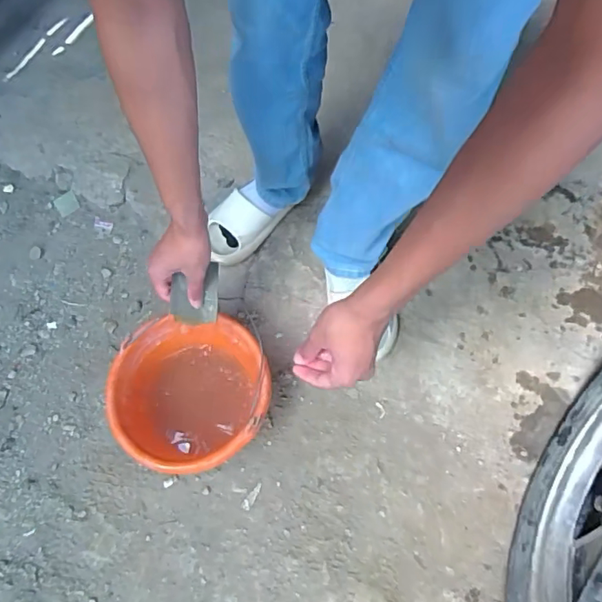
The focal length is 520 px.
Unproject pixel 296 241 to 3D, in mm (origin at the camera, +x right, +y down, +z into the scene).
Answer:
(-13, -116, 995)

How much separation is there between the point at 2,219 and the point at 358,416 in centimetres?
82.7

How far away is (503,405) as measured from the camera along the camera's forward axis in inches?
35.96

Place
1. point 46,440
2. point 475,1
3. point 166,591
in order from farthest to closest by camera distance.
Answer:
point 46,440 > point 166,591 > point 475,1

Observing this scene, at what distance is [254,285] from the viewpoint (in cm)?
98.5

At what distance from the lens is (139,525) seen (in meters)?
0.819

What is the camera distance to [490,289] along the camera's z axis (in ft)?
3.199

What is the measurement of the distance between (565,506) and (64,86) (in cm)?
126.2

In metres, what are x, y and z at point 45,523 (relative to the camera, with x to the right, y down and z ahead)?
(-0.419, 0.363, 0.805)

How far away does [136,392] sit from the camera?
0.819 meters

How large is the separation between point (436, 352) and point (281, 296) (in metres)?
0.287

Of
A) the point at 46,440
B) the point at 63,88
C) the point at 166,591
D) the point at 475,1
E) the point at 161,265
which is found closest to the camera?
the point at 475,1

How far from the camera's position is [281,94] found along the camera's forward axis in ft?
2.200

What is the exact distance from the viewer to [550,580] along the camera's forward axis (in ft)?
2.406

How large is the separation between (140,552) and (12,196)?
0.765 metres

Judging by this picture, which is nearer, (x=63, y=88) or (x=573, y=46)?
(x=573, y=46)

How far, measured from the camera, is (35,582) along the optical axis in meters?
0.772

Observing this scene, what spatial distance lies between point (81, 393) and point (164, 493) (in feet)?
0.781

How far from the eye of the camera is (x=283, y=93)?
67.0 centimetres

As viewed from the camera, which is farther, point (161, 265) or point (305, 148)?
point (305, 148)

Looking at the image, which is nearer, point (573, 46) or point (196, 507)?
point (573, 46)

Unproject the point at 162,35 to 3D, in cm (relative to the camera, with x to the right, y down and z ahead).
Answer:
(-11.2, -21.3, 39.8)

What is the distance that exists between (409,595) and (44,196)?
3.272 ft
